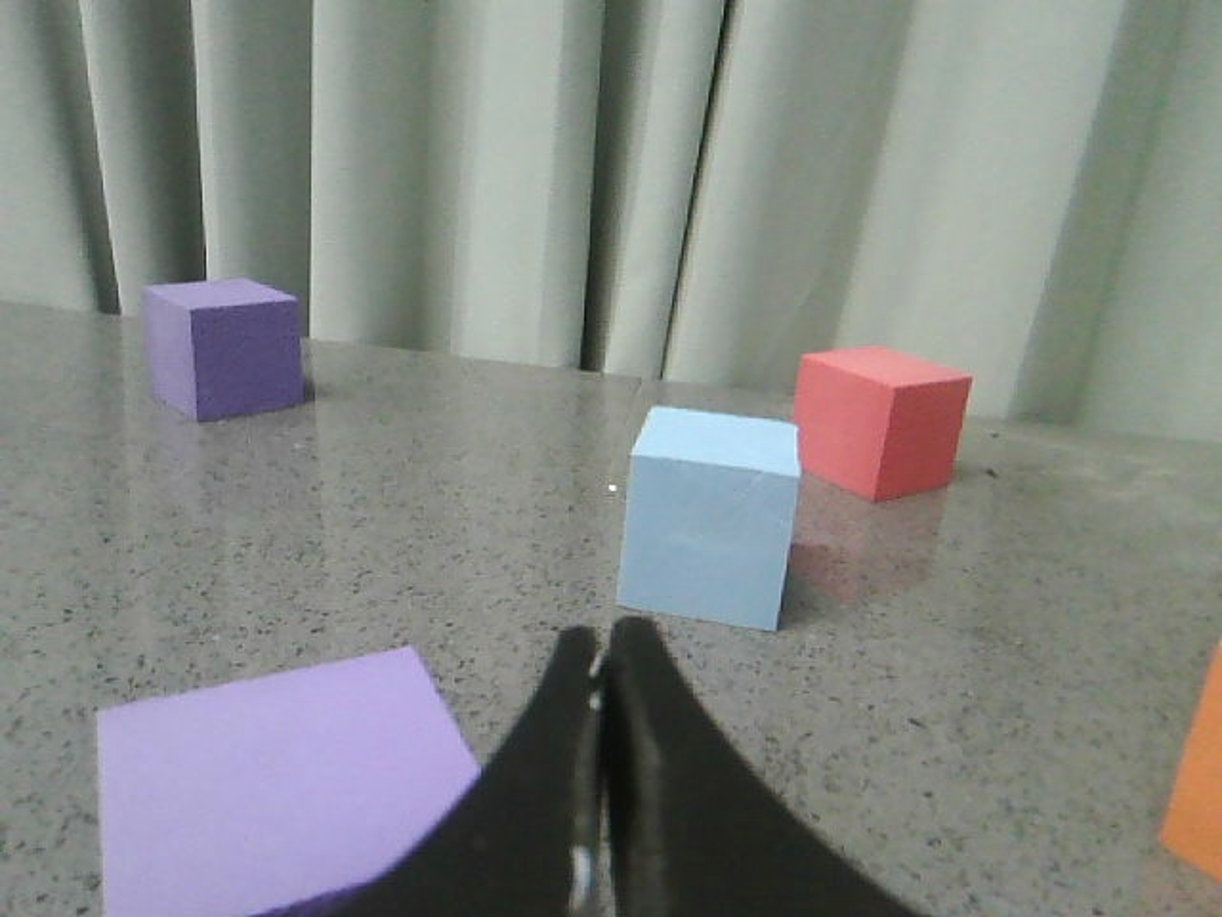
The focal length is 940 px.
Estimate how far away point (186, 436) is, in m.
0.472
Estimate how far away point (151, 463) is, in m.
0.437
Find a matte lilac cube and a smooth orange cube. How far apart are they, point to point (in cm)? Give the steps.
Matte lilac cube: at (222, 339), depth ≈ 48.8 cm
Smooth orange cube: at (875, 409), depth ≈ 45.8 cm
Difference across the image ≈ 33.1 cm
Depth difference = 48.8 - 45.8 = 3.0 cm
Straight-line distance = sqrt(difference across the image^2 + depth difference^2) = sqrt(33.1^2 + 3.0^2) = 33.2 cm
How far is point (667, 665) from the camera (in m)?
0.100
